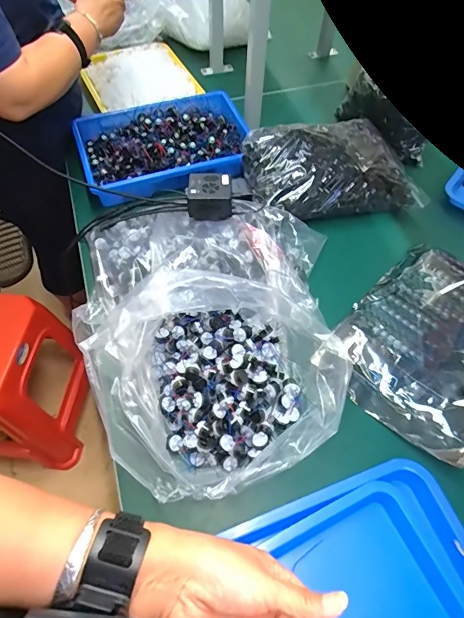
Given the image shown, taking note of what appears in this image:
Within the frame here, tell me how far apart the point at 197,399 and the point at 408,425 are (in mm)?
319

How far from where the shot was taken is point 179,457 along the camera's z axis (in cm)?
55.3

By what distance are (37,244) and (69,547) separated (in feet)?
3.477

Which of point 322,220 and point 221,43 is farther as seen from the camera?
point 221,43

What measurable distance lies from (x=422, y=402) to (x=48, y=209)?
3.160 feet

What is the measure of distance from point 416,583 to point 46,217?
1.091 metres

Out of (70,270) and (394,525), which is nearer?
(394,525)

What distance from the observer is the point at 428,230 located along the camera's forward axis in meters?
0.853

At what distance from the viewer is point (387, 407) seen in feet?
2.019

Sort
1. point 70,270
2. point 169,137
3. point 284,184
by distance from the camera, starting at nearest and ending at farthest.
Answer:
point 284,184
point 169,137
point 70,270

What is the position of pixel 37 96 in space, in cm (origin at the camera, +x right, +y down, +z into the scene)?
(-33.1, -36.1, 67.4)

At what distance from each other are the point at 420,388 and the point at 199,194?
0.476 metres

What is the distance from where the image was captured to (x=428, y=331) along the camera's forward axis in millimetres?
655

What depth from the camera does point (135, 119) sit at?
0.916 m

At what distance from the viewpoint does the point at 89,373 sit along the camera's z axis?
49.7cm

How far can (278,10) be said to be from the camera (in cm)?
116.0

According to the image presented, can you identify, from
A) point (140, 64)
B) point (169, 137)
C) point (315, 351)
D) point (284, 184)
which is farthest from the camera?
point (140, 64)

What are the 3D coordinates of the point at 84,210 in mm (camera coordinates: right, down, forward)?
(-318, -213, 855)

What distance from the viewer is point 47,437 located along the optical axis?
1199 millimetres

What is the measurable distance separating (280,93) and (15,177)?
683 mm

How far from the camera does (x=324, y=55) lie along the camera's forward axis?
1.188 meters

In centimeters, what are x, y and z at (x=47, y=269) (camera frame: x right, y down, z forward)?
(-57.7, -12.3, 123.7)

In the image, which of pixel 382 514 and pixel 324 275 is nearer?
pixel 382 514
